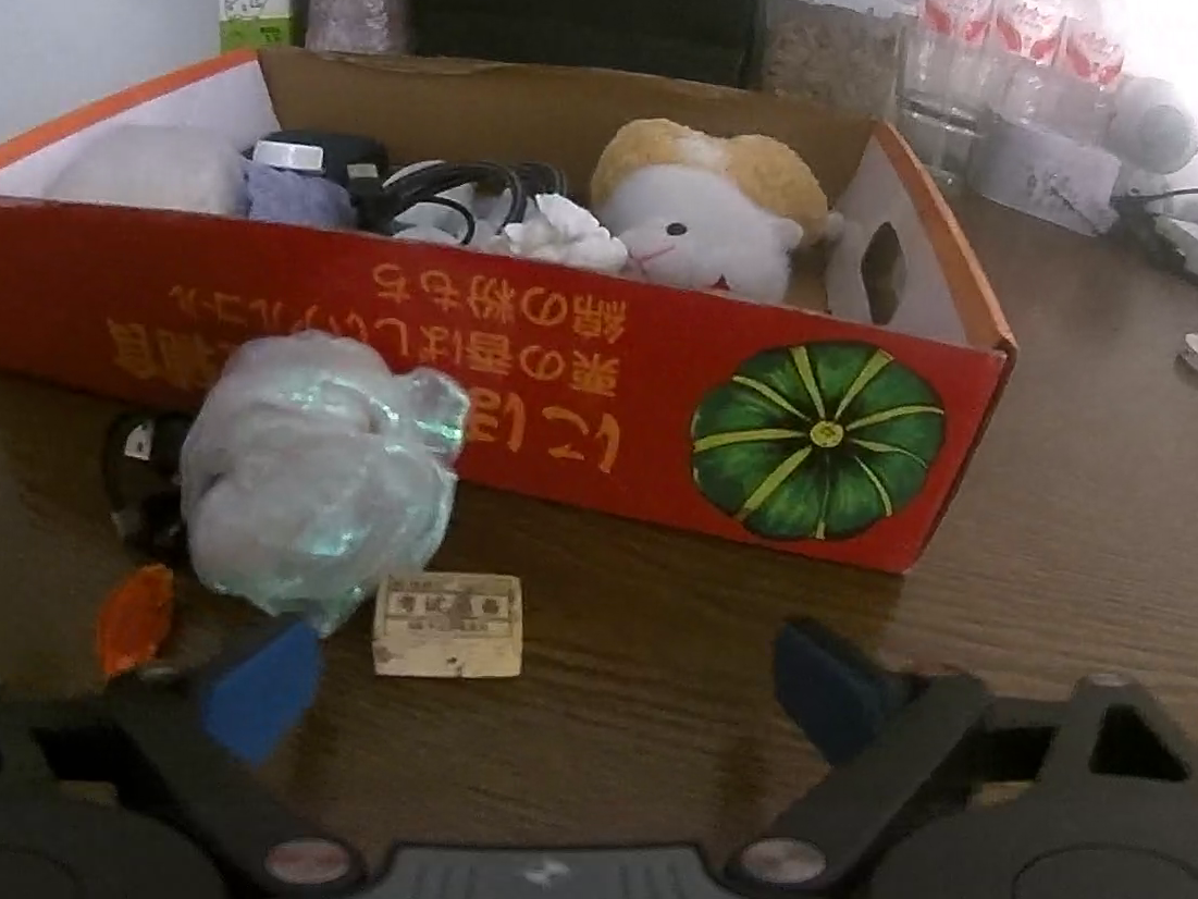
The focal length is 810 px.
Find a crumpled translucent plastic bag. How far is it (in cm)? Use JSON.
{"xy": [320, 484], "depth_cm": 15.1}
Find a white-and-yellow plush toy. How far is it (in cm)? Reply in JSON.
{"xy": [712, 213], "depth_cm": 26.9}
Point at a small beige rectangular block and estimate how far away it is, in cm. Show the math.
Pixel: (449, 623)
Endpoints: (373, 625), (522, 625)
Size in pixels = 522 - 373 = 149 px
Physical size ≈ 3.1 cm
Distance from the camera = focal length * physical size / size in pixels = 810 * 3.1 / 149 = 16.9 cm
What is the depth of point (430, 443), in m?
0.170
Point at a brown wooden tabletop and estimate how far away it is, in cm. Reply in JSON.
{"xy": [1036, 626], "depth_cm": 18.9}
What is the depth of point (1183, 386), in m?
0.312
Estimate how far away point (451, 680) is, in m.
0.169
